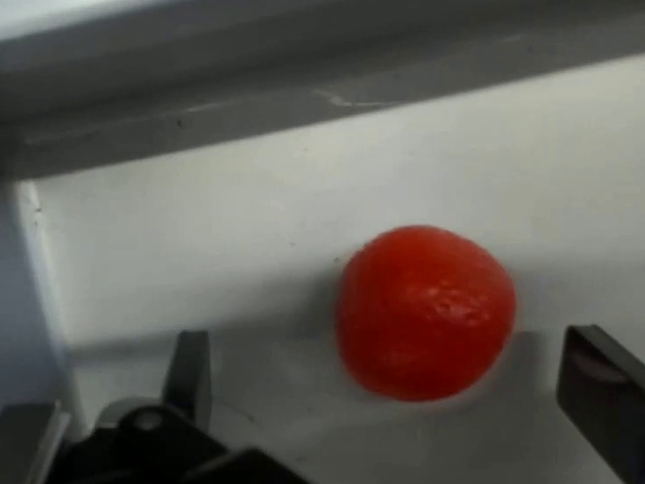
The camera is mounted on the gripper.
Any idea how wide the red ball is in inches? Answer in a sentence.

The width across the red ball works out to 1.8 inches.

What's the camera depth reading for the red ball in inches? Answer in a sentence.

Relative to the camera, the red ball sits at a depth of 6.1 inches.

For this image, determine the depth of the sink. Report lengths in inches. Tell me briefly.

The camera depth at the sink is 7.0 inches.

